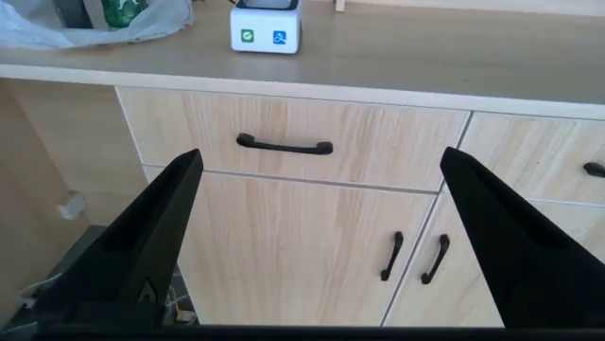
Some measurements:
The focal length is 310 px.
[request] Tell me the distance from the viewpoint to the drawer near 284,146. Use cm. Leave out the unit.
[reply] 39.8
[request] Compute the depth of the spot at pixel 175,192 in camera coordinates. Use cm. Leave out the unit.
[reply] 9.6
[request] Nearer to camera: the scanner near 267,26, or the spot at pixel 50,232?
[reply] scanner near 267,26
